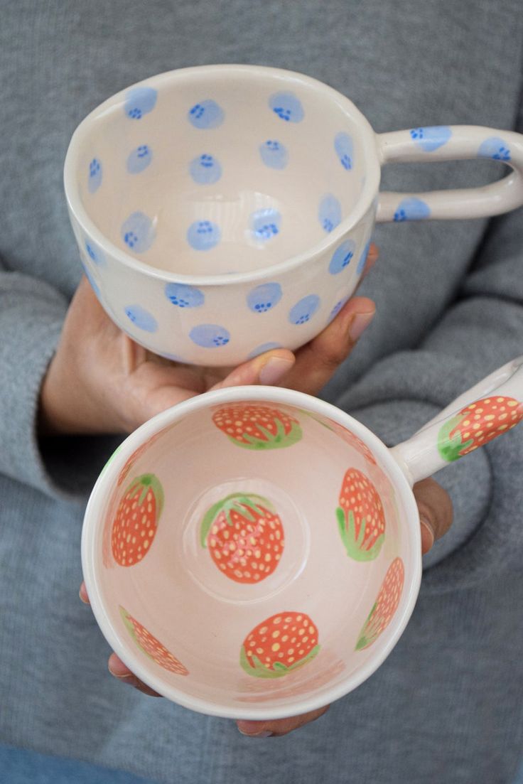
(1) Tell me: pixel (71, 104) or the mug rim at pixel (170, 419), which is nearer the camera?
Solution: the mug rim at pixel (170, 419)
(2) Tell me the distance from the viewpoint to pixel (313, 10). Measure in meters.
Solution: 0.529 m
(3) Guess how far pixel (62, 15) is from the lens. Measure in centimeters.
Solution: 51.7 cm
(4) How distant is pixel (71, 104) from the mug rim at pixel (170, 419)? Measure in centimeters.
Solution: 21.6 cm
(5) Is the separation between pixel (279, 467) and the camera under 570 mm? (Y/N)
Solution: Y
